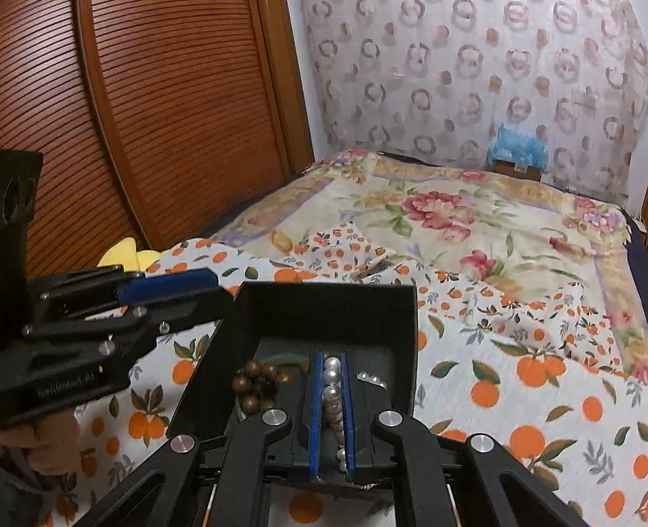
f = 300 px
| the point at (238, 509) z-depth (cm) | 4.2 |
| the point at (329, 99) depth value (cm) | 195.0 |
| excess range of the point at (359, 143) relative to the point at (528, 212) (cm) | 120.8 |
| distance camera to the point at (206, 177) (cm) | 95.7 |
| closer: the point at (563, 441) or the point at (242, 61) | point at (563, 441) |
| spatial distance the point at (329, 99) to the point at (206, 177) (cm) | 141.6 |
